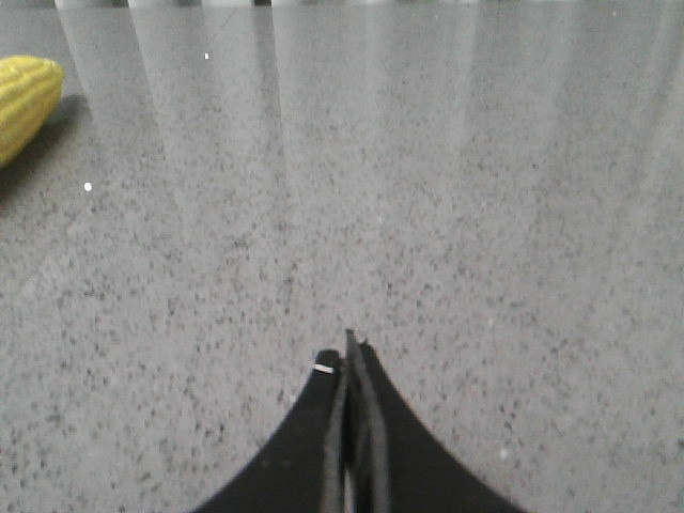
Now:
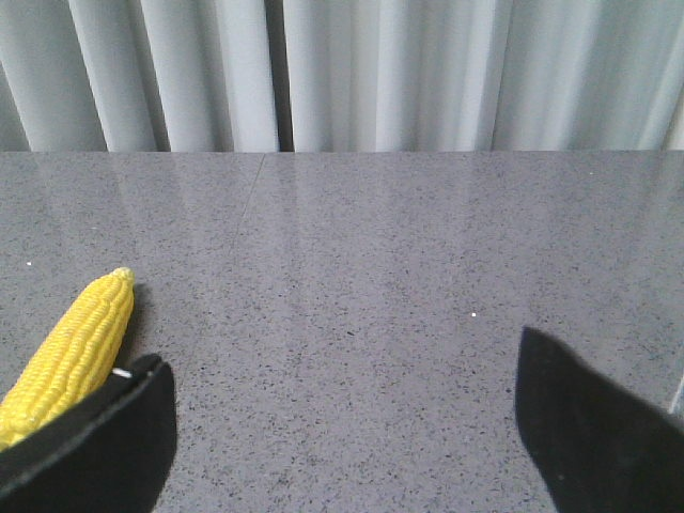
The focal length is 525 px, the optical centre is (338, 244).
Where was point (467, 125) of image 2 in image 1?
out of view
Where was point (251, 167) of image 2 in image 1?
[221, 17]
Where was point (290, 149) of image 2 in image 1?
[266, 2]
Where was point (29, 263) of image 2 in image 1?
out of view
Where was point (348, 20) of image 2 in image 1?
out of view
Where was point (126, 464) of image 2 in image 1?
on the gripper
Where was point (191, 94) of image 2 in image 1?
out of view
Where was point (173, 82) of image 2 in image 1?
out of view
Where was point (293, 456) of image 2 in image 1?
[255, 223]
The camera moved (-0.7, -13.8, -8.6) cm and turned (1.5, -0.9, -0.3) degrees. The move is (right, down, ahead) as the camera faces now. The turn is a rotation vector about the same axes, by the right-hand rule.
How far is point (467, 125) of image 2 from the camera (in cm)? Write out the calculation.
In image 1: out of view, so can't triangulate
Depth ≈ 70.7 cm
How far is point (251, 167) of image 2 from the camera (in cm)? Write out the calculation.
In image 1: (221, 17)
Lens distortion: small
Corrected for the turn = (221, 17) rotated by (-1.5, 0.9, 0.3) degrees = (232, 33)
Shift in y = 33 − 167 = -134 px
Pixels from centre = 33 − 244 = -211 px
Depth = (focal length × move down − pixels from centre × move ahead) / shift = (525 × (-13.8) − (-211) × (-8.6)) / (-134) = (-7245 − 1814.6) / (-134) = -9059.6 / (-134) = 67.6 cm
